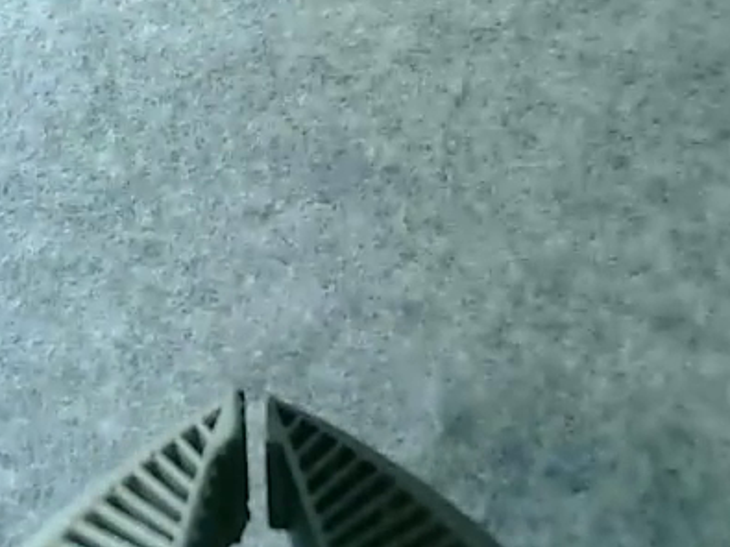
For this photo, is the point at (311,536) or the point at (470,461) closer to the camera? point at (311,536)
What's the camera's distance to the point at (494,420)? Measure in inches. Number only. 6.2
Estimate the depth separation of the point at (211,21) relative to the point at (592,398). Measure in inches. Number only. 2.5
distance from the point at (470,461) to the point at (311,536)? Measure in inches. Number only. 2.5
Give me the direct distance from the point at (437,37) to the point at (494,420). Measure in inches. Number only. 3.5
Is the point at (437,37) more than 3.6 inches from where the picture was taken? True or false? true
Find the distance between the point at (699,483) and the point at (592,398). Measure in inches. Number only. 0.9
